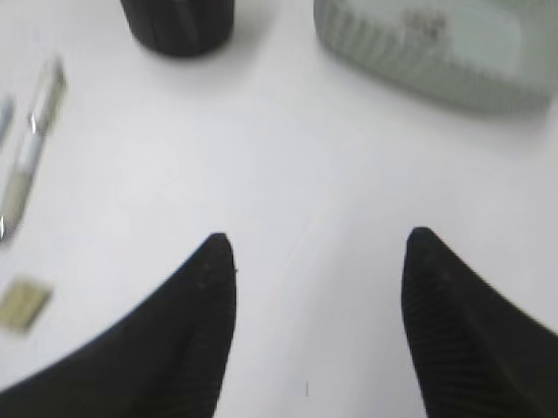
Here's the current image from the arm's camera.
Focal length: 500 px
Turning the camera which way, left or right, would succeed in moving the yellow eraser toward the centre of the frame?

Left

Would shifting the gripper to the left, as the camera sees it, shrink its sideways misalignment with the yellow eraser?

Yes

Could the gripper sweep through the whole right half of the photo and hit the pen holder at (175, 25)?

No

